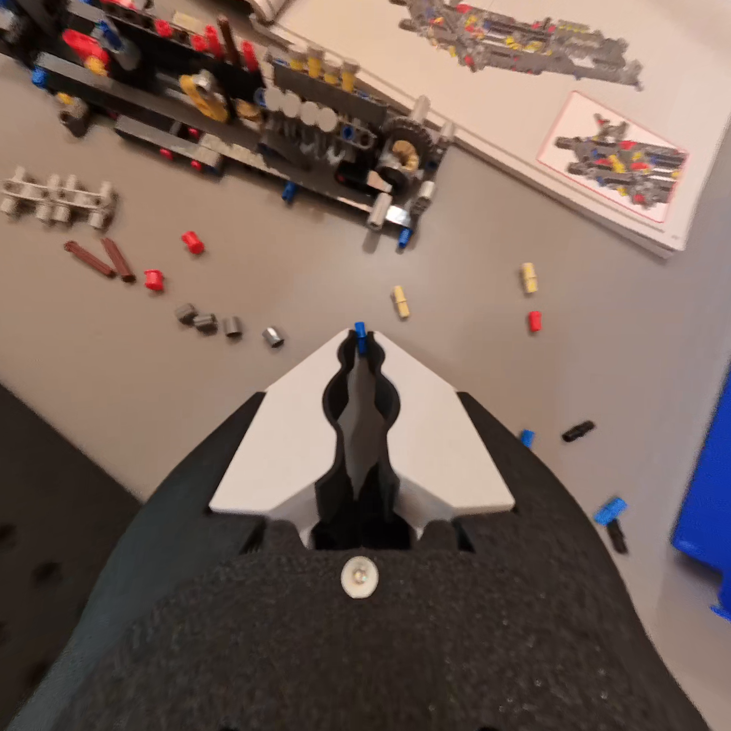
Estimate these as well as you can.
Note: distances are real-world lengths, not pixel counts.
How far is the point at (219,324) to the point at (213,198)? A rough figure will do. Use a full sentence. The point at (219,324) and the point at (213,198) sit about 0.07 m from each other.
How far is the chassis seen at (245,110) away from the point at (62,572)? A rough figure will do. Use a full sentence. The direct distance between the chassis seen at (245,110) and the point at (62,572) works out to 0.21 m.
I'm trying to figure out if the chassis seen at (245,110) or the point at (62,572) is closer to the camera. Which? Use a full sentence. Of the point at (62,572) and the chassis seen at (245,110), the one nearer the lens is the point at (62,572).
